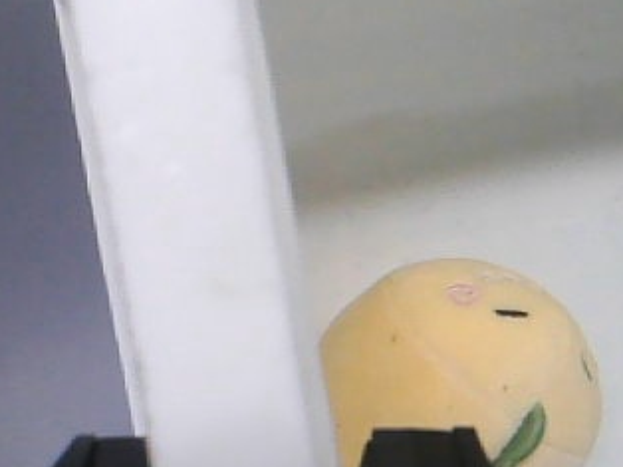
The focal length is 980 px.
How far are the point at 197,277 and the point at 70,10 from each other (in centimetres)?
2.6

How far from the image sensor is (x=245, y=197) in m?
0.086

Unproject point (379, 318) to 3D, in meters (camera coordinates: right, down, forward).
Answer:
(0.018, 0.022, 0.257)

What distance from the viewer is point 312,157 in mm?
305

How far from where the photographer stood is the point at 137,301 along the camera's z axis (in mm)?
84

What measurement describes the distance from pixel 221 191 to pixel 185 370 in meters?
0.016

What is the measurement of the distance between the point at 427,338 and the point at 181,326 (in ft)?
0.579

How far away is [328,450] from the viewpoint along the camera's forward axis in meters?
0.085

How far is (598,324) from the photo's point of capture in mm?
311

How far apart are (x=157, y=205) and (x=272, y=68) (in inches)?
9.32

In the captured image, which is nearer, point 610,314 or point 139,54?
point 139,54

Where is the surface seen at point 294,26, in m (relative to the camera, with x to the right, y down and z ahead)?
(-0.005, -0.066, 0.313)

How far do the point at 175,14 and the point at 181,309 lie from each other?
2.6 cm

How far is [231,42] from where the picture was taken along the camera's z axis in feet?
0.287

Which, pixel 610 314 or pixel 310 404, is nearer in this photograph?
pixel 310 404

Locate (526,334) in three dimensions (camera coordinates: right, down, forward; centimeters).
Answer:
(5.7, 2.7, 26.0)

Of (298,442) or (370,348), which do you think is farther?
(370,348)

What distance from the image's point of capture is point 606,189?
0.328m

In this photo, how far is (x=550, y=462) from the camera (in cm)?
26.0

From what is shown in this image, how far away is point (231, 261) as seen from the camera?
86mm
